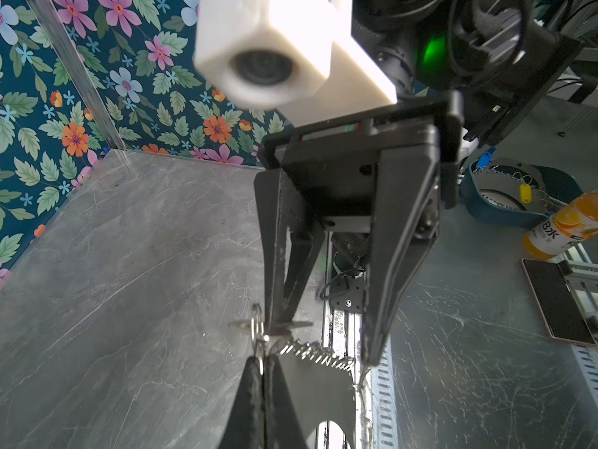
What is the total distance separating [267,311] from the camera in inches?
4.85

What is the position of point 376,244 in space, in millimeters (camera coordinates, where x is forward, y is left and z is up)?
(103, -29, -8)

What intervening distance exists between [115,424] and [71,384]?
113mm

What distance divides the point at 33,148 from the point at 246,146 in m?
0.540

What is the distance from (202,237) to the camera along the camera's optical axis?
1.948ft

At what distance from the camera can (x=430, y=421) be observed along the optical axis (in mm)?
451

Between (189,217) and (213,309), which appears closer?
(213,309)

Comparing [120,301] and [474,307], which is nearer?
[120,301]

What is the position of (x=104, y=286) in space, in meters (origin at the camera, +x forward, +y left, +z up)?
(0.495, 0.428, -0.128)

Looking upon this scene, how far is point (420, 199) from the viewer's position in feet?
0.322

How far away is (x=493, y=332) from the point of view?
1.807 ft

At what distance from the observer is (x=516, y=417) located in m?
0.474

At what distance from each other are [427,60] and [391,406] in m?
0.485

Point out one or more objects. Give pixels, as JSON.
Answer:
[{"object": "keyring", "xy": [525, 194]}, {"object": "key", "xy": [299, 323]}]

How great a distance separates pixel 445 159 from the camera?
12.1cm

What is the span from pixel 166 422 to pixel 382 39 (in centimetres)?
54.8

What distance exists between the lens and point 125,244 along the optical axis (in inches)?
21.89

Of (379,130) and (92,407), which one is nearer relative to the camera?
(379,130)
